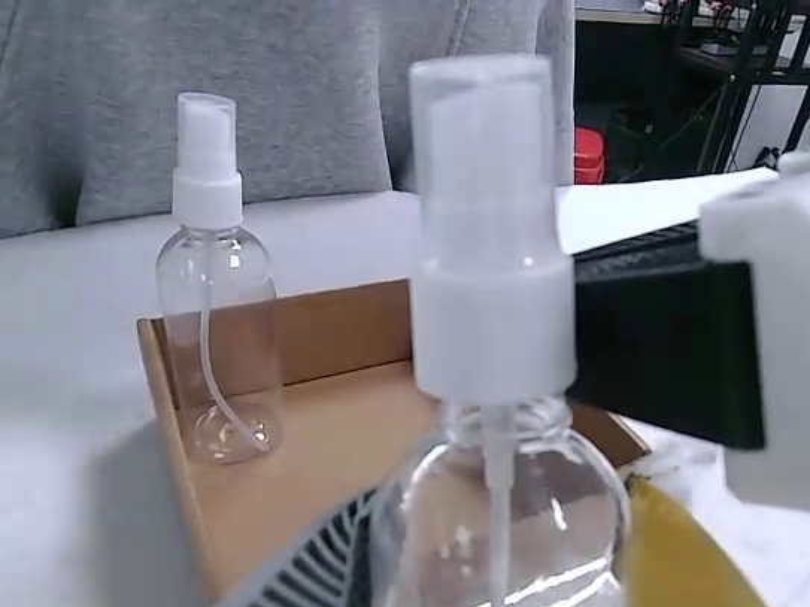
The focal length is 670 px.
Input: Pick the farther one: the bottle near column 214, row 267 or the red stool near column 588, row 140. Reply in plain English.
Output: Of the bottle near column 214, row 267 and the red stool near column 588, row 140, the one with the larger depth is the red stool.
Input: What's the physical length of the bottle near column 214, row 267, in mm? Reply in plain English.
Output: The longest side of the bottle near column 214, row 267 is approximately 145 millimeters.
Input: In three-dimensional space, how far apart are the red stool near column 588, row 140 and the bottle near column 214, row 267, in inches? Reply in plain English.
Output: The straight-line distance between the red stool near column 588, row 140 and the bottle near column 214, row 267 is 56.5 inches.
